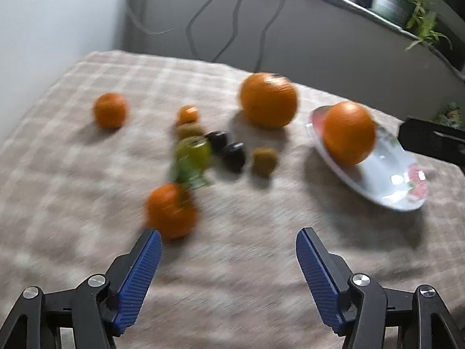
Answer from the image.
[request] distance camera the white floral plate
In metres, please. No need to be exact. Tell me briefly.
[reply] I'd say 0.27 m.
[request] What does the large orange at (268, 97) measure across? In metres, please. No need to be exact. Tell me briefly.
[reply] Around 0.07 m across.
